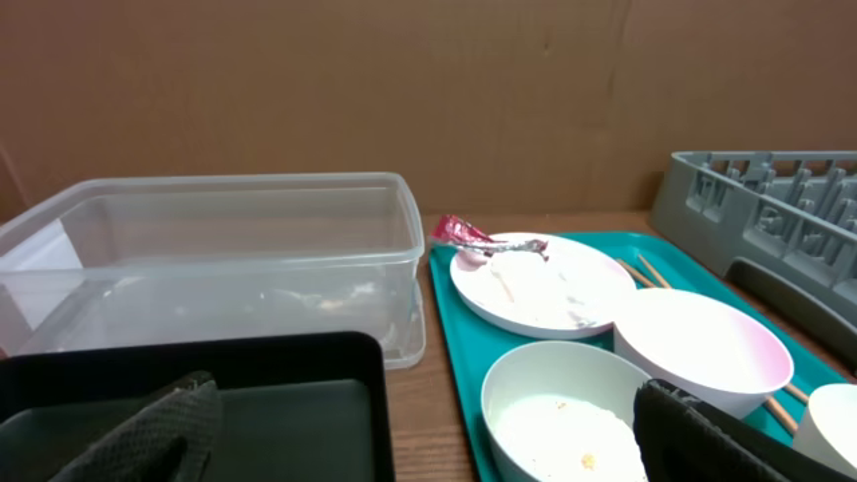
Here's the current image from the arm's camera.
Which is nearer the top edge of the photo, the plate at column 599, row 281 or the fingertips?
the plate at column 599, row 281
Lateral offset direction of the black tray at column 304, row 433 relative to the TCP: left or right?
left
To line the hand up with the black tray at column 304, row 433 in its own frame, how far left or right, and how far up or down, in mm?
84 to the left, 172 down
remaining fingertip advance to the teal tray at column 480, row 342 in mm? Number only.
234
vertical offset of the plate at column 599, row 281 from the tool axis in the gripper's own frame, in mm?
168 down
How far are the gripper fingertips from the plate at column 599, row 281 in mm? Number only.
407
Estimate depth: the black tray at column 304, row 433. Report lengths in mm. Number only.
292
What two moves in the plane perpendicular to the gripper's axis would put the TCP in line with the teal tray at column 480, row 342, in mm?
44 to the right, 175 down
